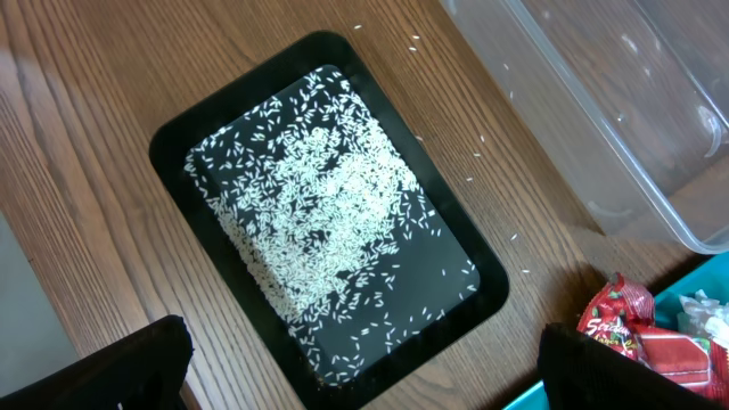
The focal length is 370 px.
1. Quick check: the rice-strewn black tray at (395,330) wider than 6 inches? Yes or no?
Yes.
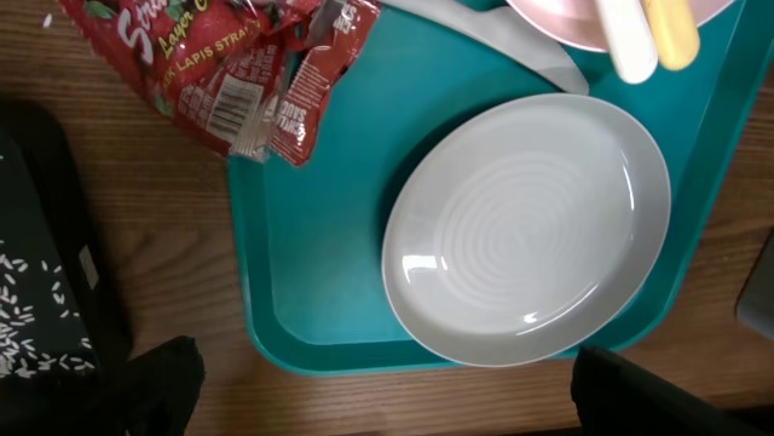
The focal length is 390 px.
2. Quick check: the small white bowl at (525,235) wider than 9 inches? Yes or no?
No.
